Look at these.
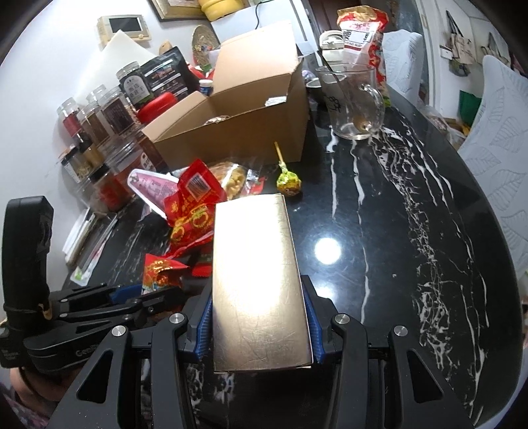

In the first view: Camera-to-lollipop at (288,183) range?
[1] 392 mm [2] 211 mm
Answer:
[2] 211 mm
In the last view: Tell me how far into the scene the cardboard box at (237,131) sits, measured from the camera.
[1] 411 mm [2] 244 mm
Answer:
[2] 244 mm
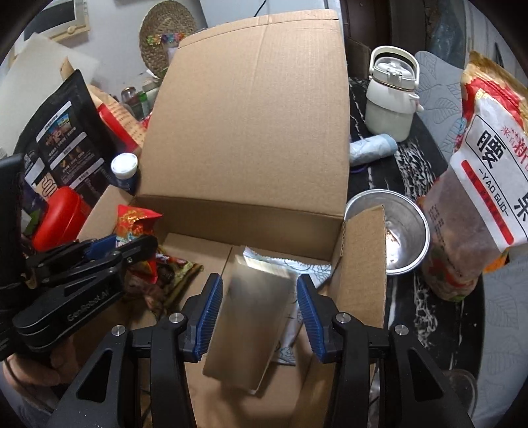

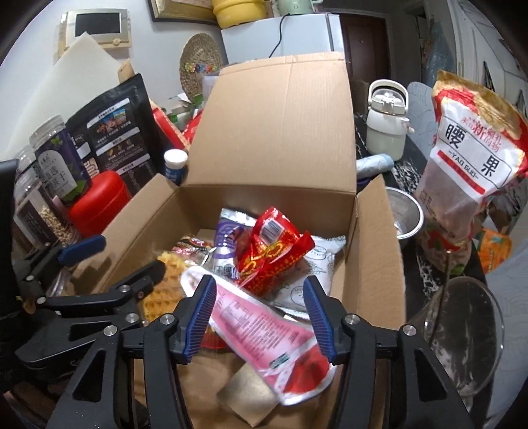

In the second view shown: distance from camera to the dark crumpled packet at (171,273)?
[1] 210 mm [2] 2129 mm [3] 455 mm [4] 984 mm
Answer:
[1] 210 mm
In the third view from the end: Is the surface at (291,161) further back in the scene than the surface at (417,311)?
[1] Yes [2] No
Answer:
[1] Yes
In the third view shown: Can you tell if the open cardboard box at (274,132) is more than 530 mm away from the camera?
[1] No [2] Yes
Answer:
[1] No
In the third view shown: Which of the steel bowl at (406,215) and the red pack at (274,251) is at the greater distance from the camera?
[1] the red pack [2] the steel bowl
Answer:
[2] the steel bowl
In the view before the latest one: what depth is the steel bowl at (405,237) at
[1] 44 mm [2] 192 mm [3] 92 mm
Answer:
[2] 192 mm
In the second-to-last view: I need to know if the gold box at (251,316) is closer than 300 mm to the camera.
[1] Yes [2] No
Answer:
[1] Yes
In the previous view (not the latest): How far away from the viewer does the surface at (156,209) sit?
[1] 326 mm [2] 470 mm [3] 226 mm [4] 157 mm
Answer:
[3] 226 mm
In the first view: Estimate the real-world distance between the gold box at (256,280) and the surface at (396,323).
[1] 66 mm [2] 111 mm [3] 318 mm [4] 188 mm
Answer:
[2] 111 mm
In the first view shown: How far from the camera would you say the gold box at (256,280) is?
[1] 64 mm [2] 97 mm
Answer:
[2] 97 mm
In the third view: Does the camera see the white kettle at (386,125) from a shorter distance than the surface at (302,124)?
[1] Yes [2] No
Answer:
[2] No
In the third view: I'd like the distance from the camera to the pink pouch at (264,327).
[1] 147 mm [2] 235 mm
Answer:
[1] 147 mm
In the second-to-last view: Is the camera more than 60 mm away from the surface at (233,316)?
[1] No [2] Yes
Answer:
[2] Yes
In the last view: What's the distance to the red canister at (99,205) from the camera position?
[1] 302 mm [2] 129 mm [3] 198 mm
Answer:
[3] 198 mm
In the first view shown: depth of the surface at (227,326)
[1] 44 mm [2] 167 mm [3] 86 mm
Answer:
[3] 86 mm
